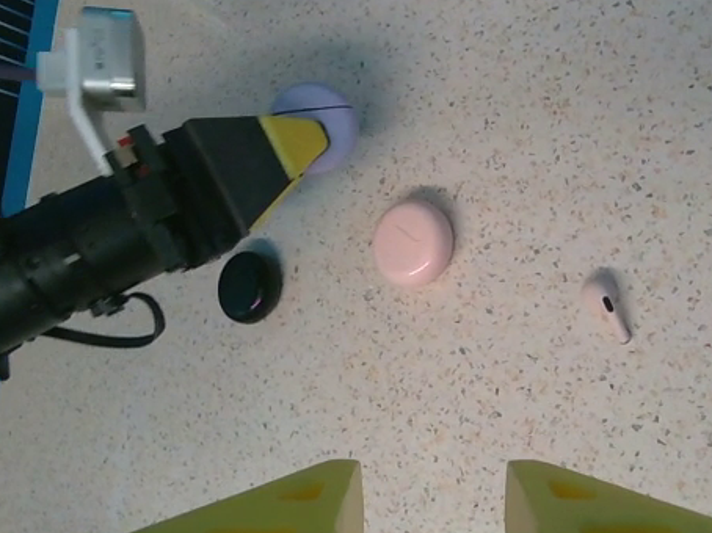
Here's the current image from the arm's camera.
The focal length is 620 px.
1. What's the grasp width for the round pink case at x=413, y=242? [inches]
1.9in
2. Estimate the camera's range to the round pink case at x=413, y=242. [inches]
13.3in
3. Who is nearer to the camera, the black case at x=250, y=287 or the speckled table at x=673, y=68?
The speckled table
4. In this picture, how far from the camera is the pale pink earbud at x=607, y=306? [inches]
11.2in
